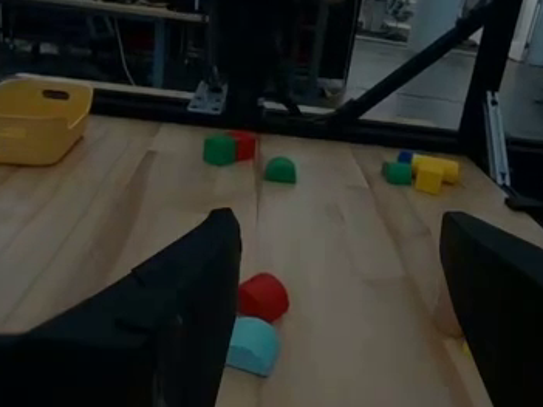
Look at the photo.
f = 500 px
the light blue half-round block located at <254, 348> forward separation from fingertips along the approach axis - 156 millimetres
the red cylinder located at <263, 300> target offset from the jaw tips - left: 40 millimetres, down: 169 millimetres and forward: 206 millimetres
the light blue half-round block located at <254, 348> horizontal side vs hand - left
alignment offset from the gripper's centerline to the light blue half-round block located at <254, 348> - left: 42 millimetres and down: 168 millimetres
